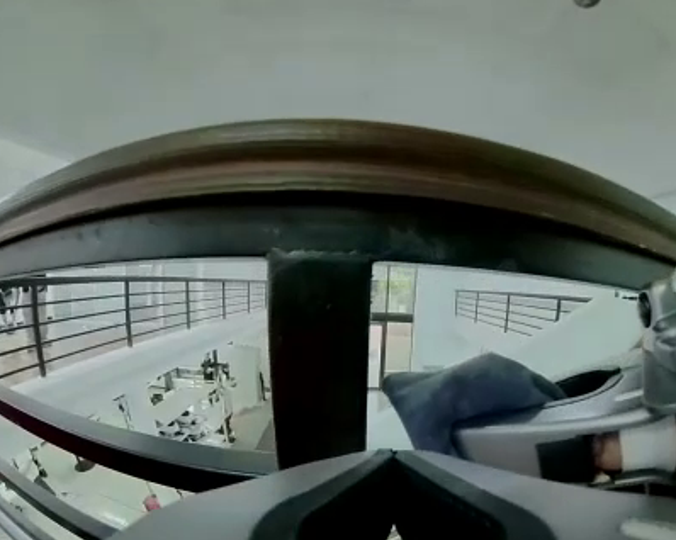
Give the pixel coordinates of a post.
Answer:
(320,357)

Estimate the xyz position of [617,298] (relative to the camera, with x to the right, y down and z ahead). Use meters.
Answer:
(2.366, 0.107, 1.430)

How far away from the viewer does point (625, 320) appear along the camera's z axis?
1383 millimetres

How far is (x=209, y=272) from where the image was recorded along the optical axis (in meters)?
5.31

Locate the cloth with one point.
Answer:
(479, 389)

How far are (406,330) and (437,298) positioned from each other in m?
1.41

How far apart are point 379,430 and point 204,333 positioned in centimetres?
367.6

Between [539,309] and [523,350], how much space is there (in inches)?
114.73

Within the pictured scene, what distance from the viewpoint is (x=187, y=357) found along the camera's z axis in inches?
144.15

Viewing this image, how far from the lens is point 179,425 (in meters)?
3.50

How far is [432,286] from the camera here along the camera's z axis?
7.63 metres

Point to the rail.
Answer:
[352, 170]

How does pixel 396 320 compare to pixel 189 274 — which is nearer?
pixel 189 274

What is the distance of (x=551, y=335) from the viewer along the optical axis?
1479 millimetres

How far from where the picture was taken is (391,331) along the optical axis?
303.12 inches

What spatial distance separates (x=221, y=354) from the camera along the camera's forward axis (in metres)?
7.64

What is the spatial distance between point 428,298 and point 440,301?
0.40 m

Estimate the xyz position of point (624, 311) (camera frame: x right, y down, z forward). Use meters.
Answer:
(2.468, 0.224, 1.398)
